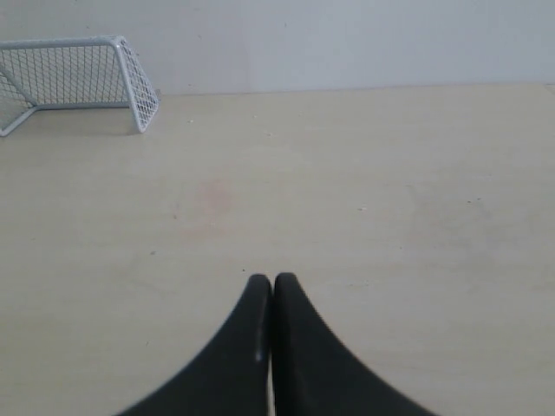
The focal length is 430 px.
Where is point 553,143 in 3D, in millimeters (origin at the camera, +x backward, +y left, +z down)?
(-508, -327, -56)

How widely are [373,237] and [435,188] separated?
0.349 ft

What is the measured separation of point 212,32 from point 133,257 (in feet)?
1.216

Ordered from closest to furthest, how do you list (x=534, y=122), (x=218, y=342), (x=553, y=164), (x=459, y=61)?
1. (x=218, y=342)
2. (x=553, y=164)
3. (x=534, y=122)
4. (x=459, y=61)

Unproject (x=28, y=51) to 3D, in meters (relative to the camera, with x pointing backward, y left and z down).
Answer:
(-0.597, 0.343, -0.193)

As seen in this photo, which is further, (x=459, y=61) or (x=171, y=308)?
(x=459, y=61)

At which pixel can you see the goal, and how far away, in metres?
(75,77), 0.628 metres

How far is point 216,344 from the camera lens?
8.0 centimetres

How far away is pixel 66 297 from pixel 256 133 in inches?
12.07

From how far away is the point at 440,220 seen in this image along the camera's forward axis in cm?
40.6

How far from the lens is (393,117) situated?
585mm

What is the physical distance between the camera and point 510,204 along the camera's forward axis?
42.0cm

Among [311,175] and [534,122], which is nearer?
[311,175]

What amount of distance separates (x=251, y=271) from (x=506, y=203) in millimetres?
260

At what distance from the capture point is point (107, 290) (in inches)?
14.04

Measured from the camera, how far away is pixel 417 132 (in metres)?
0.548

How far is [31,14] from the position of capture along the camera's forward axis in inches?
24.12

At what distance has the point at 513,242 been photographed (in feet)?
1.242
